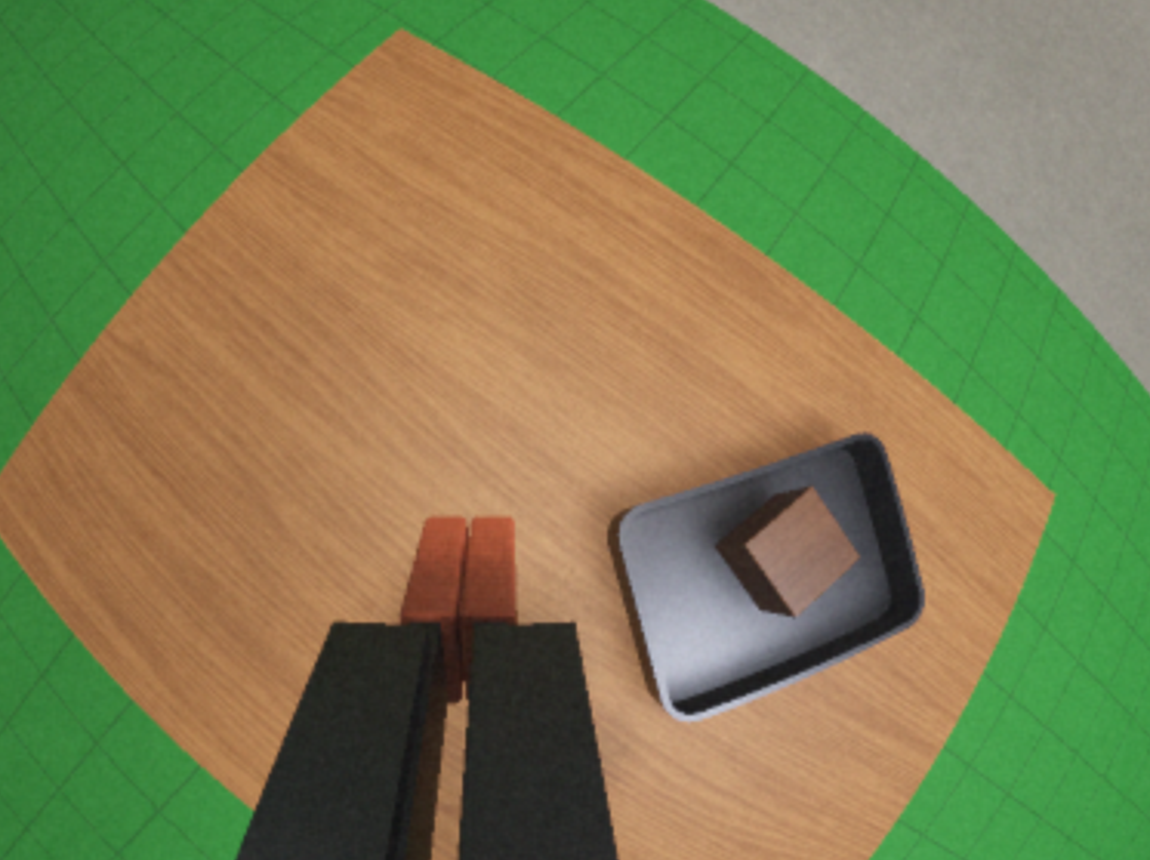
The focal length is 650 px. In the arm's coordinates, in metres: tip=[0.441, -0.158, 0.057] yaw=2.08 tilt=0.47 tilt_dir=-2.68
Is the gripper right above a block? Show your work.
Block: pixel (787, 553)
Spot straight below the gripper: (482, 550)
Gap right in the picture ≈ 0.118 m
Gap up in the picture ≈ -0.008 m
Picture right, in the arm's axes = (cos(yaw), sin(yaw)) = (cos(2.08), sin(2.08)) = (-0.487, 0.873)
Picture up, in the arm's axes = (-sin(yaw), cos(yaw)) = (-0.873, -0.487)
Move = gap right × picture right + gap up × picture up = 0.118 × (-0.487, 0.873) + (-0.008) × (-0.873, -0.487) = (-0.050, 0.107) m
New position = tip + move = (0.441, -0.158) + (-0.050, 0.107) = (0.391, -0.051) m
Distance to move = √((-0.050)² + 0.107²) = 0.118 m
Lined up (within 0.02 m)? 0.118 ≥ 0.02, so no
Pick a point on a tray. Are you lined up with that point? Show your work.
Tray: pixel (719, 611)
Spot straight below the gripper: (482, 550)
Gap right in the picture ≈ 0.102 m
Gap up in the picture ≈ -0.032 m
Picture right, in the arm's axes = (cos(yaw), sin(yaw)) = (cos(2.08), sin(2.08)) = (-0.487, 0.873)
Picture up, in the arm's axes = (-sin(yaw), cos(yaw)) = (-0.873, -0.487)
Move = gap right × picture right + gap up × picture up = 0.102 × (-0.487, 0.873) + (-0.032) × (-0.873, -0.487) = (-0.022, 0.105) m
New position = tip + move = (0.441, -0.158) + (-0.022, 0.105) = (0.419, -0.053) m
Distance to move = √((-0.022)² + 0.105²) = 0.107 m
Lined up (within 0.02 m)? 0.107 ≥ 0.02, so no
